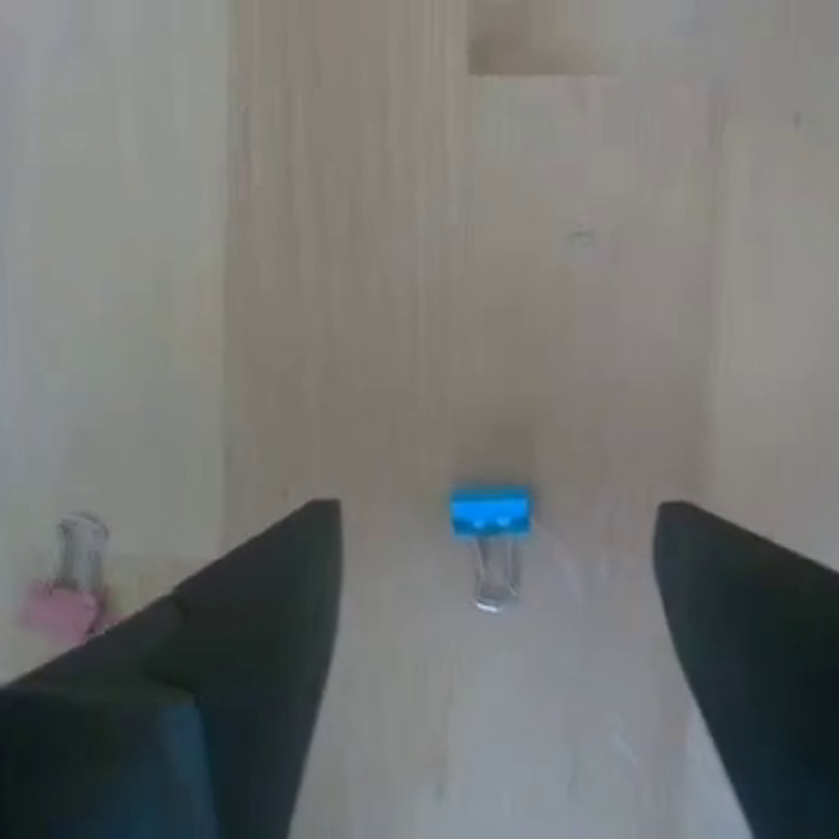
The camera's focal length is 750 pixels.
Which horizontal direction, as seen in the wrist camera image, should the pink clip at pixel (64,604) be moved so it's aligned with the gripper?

Right

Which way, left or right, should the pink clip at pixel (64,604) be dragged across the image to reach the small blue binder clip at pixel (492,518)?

Right

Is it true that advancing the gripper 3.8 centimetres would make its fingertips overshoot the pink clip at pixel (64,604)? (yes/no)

Yes

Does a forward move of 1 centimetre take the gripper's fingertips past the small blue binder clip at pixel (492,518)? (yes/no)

No

